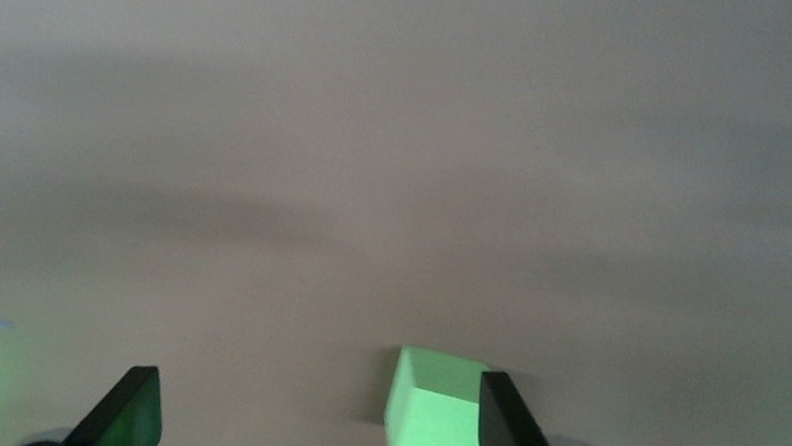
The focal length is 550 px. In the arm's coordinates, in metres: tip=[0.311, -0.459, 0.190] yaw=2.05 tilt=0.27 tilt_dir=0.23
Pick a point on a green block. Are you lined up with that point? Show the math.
Green block: at (435, 414)
Spot straight below the gripper: (358, 182)
Offset right in the picture ≈ 0.049 m
Offset up in the picture ≈ -0.130 m
Picture right, in the arm's axes = (cos(yaw), sin(yaw)) = (cos(2.05), sin(2.05)) = (-0.461, 0.887)
Picture up, in the arm's axes = (-sin(yaw), cos(yaw)) = (-0.887, -0.461)
Move = offset right × picture right + offset up × picture up = 0.049 × (-0.461, 0.887) + (-0.130) × (-0.887, -0.461) = (0.093, 0.103) m
New position = tip + move = (0.311, -0.459) + (0.093, 0.103) = (0.404, -0.356) m
Distance to move = √(0.093² + 0.103²) = 0.139 m
Lined up (within 0.02 m)? 0.139 ≥ 0.02, so no
